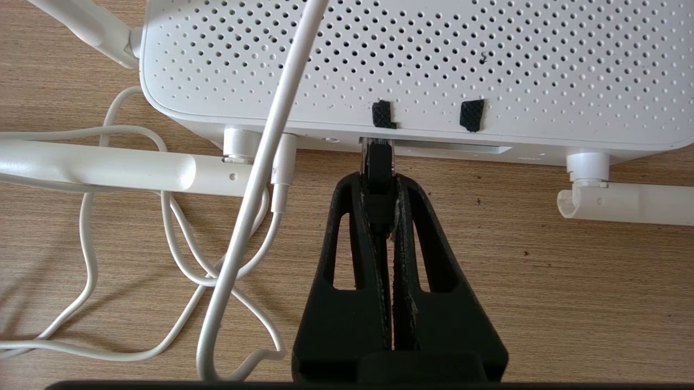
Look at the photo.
the router at (412, 64) distance from lens (centimeters): 12
the spot at (156, 200) distance from lens (centimeters): 16
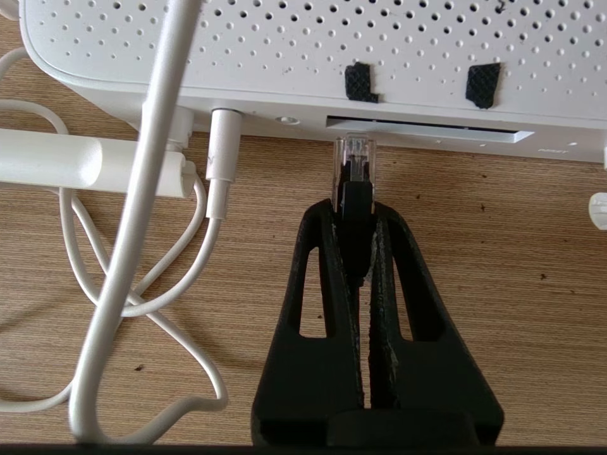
the router at (354, 57) distance from lens (centimeters): 10
the spot at (262, 161) distance from lens (centimeters): 14
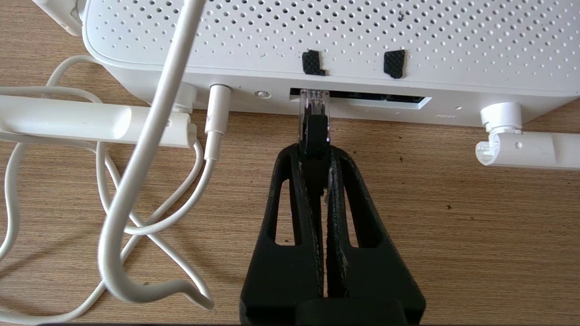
the router at (343, 38) distance from lens (centimeters): 11
the spot at (285, 80) distance from lens (centimeters): 11
